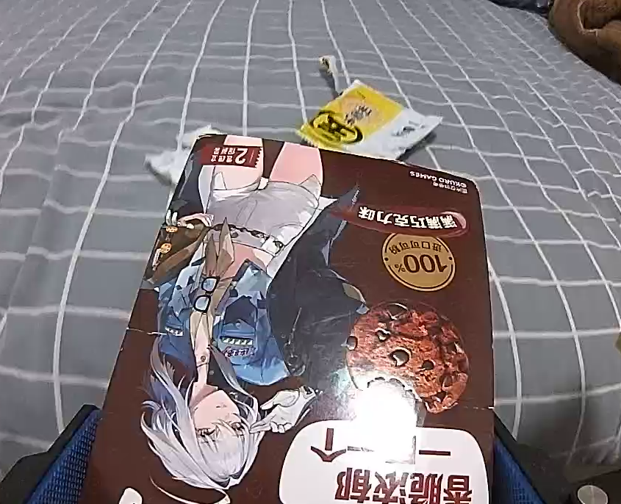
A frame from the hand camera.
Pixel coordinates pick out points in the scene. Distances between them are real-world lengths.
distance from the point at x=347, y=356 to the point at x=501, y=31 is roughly 77.6 cm
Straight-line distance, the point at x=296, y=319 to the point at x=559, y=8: 90.7 cm.
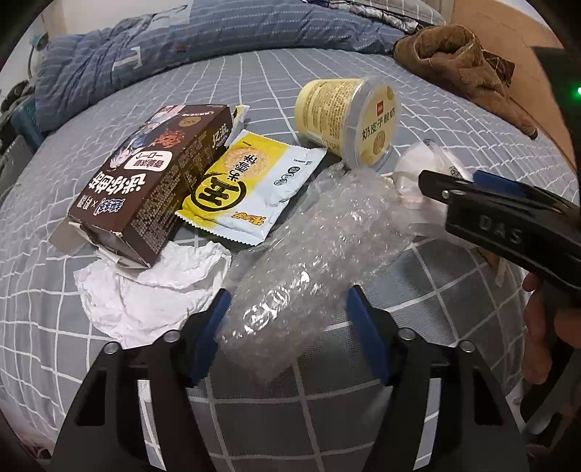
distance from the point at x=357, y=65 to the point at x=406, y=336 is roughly 63.2 cm
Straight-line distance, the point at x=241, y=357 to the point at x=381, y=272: 9.4 cm.
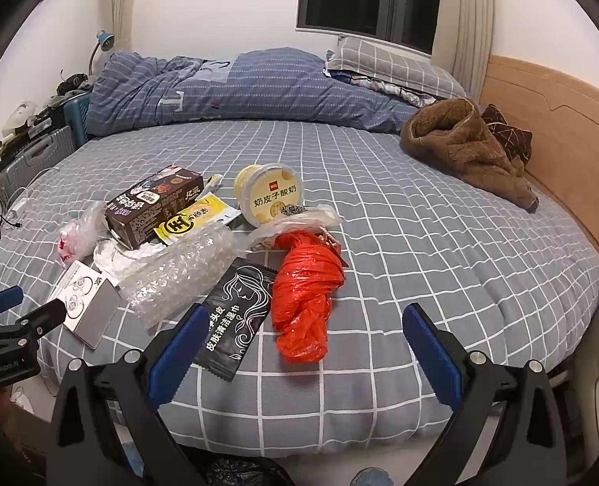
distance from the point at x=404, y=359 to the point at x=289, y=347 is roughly 12.4 cm
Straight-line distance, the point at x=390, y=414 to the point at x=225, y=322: 16.8 cm.
